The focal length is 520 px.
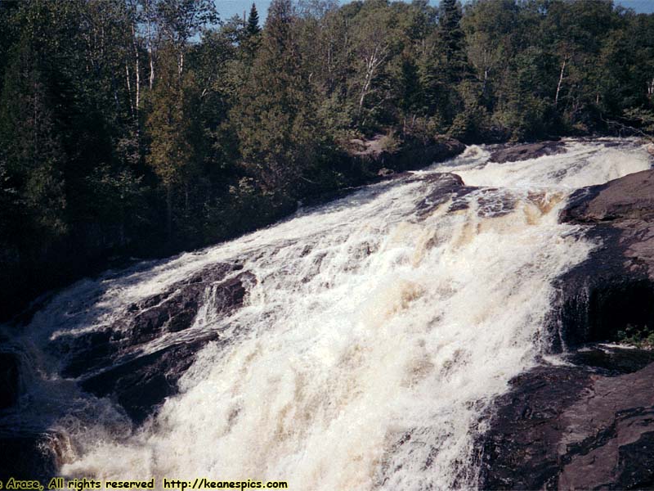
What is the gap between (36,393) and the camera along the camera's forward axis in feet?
50.8

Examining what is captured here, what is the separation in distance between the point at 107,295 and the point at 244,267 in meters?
5.21

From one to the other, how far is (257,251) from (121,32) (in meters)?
15.6

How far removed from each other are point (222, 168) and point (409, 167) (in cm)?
1206

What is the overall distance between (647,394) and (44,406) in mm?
15399

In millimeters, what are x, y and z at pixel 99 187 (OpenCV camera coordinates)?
(-9578, -2425, 21878)

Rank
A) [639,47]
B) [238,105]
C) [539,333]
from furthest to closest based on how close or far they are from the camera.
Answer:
[639,47] → [238,105] → [539,333]

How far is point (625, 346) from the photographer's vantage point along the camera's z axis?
13679 millimetres

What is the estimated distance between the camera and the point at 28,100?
802 inches

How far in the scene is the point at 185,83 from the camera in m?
24.1

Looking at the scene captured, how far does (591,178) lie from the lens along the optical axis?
77.4 ft

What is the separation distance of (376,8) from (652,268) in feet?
196

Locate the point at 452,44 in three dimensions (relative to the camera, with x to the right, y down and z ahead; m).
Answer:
(10.97, -17.56, 45.74)

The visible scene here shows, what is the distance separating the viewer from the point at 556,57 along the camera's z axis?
140 ft

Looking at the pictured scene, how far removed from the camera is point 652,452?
9.52 meters

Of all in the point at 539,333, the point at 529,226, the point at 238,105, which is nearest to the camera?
the point at 539,333

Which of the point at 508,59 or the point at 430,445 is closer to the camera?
the point at 430,445

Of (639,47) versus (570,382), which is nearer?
(570,382)

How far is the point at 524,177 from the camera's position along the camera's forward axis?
2519 cm

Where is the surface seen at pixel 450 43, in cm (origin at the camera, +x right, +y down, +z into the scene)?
(1071, -1756, 4555)

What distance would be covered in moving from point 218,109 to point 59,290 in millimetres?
15449

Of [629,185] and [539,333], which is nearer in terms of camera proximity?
[539,333]

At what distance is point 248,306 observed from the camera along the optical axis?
17979 millimetres
